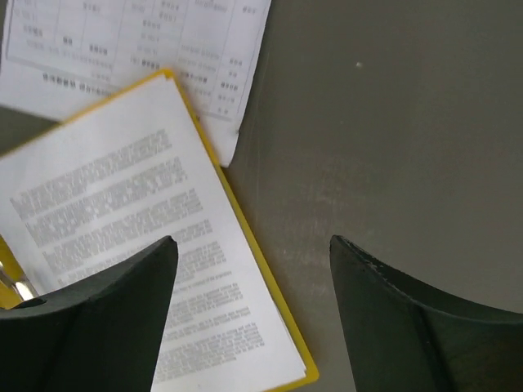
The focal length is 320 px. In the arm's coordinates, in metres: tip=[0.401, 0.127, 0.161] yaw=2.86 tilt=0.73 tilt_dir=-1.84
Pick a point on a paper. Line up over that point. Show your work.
Paper: at (71, 52)
Going straight down, the gripper lands at: (257, 198)
Error right in the picture ≈ -0.159 m
Error up in the picture ≈ 0.125 m
Picture right, in the arm's axes = (cos(yaw), sin(yaw)) = (cos(2.86), sin(2.86)) = (-0.961, 0.278)
Picture up, in the arm's axes = (-sin(yaw), cos(yaw)) = (-0.278, -0.961)
Move = error right × picture right + error up × picture up = -0.159 × (-0.961, 0.278) + 0.125 × (-0.278, -0.961) = (0.118, -0.164) m
Goal = tip + move = (0.401, 0.127) + (0.118, -0.164) = (0.519, -0.037) m
Distance to move = √(0.118² + (-0.164)²) = 0.202 m
Lined up before moving (within 0.02 m)? 0.202 ≥ 0.02, so no
